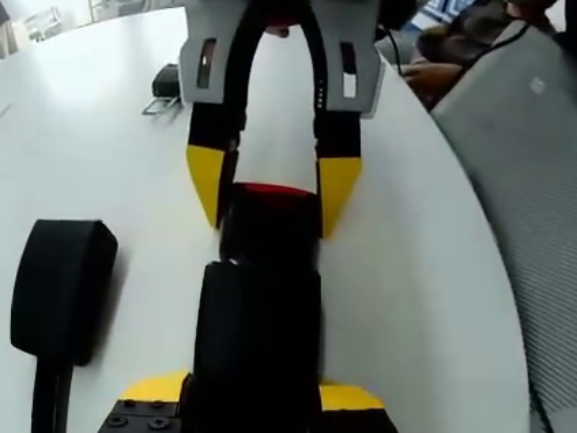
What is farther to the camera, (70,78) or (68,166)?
(70,78)

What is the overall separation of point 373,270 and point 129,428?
14.0 centimetres

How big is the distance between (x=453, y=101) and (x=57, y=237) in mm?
366

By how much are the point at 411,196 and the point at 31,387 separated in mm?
269

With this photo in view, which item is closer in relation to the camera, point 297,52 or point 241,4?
point 241,4

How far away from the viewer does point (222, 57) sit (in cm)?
12.4

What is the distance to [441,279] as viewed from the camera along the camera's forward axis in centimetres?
16.0

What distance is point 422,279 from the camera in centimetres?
15.8

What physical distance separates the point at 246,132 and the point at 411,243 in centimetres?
14.2

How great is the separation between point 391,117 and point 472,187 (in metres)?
0.104

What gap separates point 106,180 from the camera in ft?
0.559

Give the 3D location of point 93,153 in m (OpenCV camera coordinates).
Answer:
(-0.151, -0.054, 0.186)

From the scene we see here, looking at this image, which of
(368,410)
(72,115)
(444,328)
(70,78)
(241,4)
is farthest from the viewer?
(70,78)

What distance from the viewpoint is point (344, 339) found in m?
0.131

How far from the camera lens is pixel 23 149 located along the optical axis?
185mm

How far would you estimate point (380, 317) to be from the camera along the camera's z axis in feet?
0.460

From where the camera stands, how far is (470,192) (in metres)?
0.217

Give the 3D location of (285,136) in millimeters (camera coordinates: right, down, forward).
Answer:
(-2, -61, 217)

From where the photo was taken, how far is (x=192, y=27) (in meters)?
0.118

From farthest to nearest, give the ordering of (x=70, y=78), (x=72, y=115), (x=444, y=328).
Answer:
(x=70, y=78)
(x=72, y=115)
(x=444, y=328)

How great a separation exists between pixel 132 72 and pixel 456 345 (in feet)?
1.295

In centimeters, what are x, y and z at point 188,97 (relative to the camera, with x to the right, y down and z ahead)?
(-4.9, -6.3, 13.4)

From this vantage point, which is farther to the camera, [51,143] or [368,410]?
[51,143]
